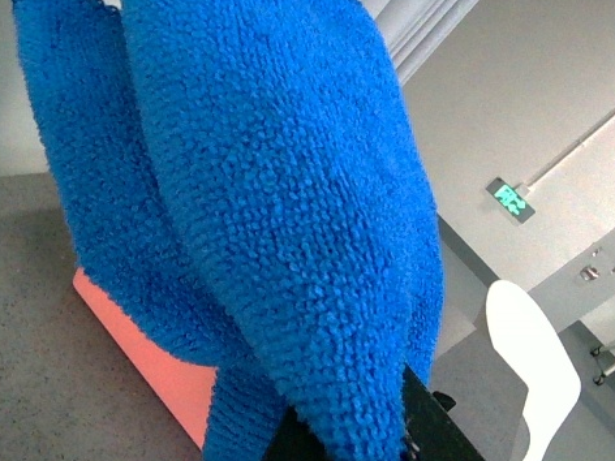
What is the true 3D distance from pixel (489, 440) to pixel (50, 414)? Around 671 millimetres.
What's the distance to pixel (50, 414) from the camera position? I'd say 398 millimetres.
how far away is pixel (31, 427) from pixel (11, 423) 15 millimetres
